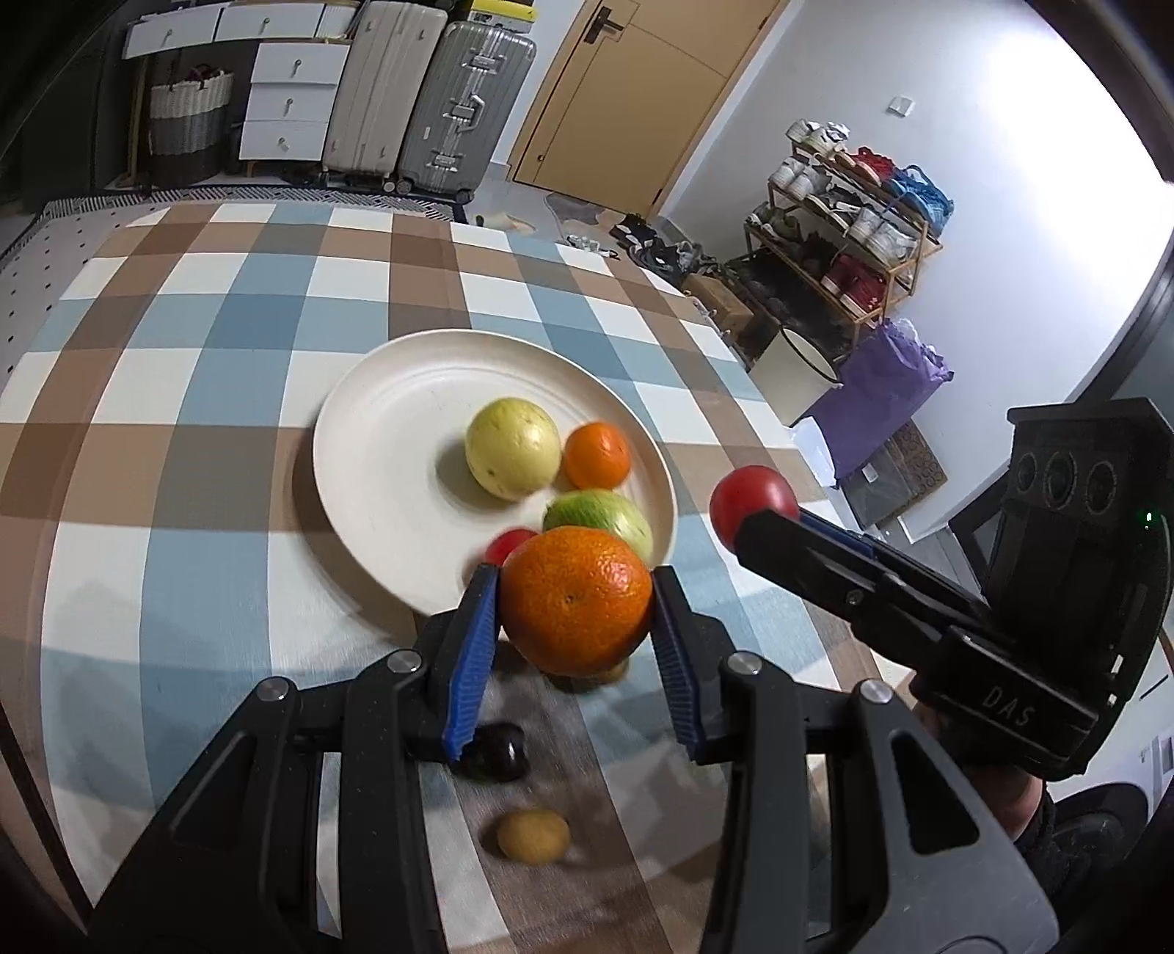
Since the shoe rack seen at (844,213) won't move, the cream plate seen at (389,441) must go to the right in the image to meet it.
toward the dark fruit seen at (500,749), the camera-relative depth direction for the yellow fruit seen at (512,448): closer
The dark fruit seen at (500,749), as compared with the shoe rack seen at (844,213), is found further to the left in the image.
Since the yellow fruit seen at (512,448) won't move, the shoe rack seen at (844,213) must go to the left in the image to meet it.
